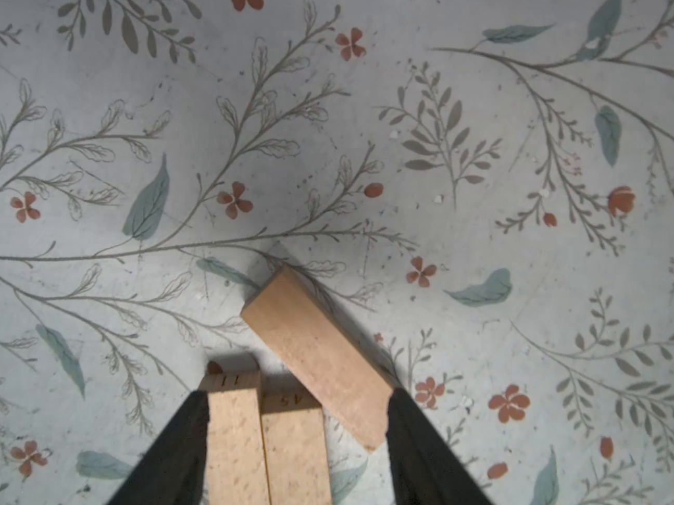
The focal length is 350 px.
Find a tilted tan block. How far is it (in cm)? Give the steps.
Position in the image: (314, 356)
Opposite edges: (302, 384), (351, 338)
Apparent span = sqrt((351 - 302)^2 + (384 - 338)^2) = 67 px
True span ≈ 2.6 cm
Distance from the camera = focal length * true span / apparent span = 350 * 2.6 / 67 = 13.6 cm
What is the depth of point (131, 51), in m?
0.140
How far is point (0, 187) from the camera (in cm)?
14.4
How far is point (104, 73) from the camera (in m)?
0.141
